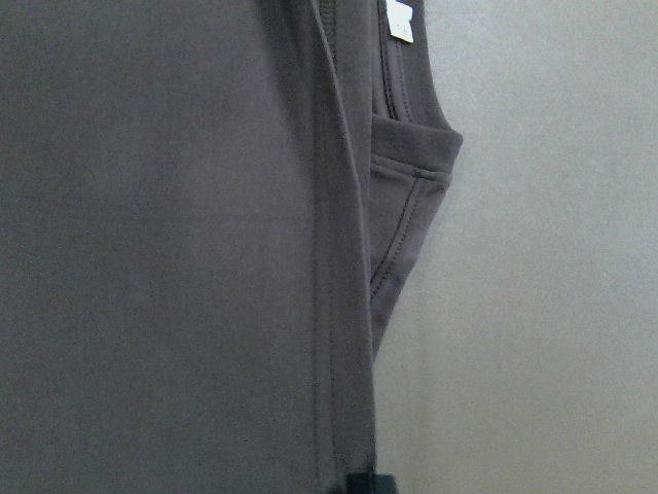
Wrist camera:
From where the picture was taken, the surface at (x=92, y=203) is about 18.1 cm away.
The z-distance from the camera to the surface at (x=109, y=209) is 18.2 cm.
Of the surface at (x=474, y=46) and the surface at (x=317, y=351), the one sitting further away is the surface at (x=474, y=46).
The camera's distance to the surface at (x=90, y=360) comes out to 17.2 cm.
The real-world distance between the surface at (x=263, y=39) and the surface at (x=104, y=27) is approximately 6.2 cm.
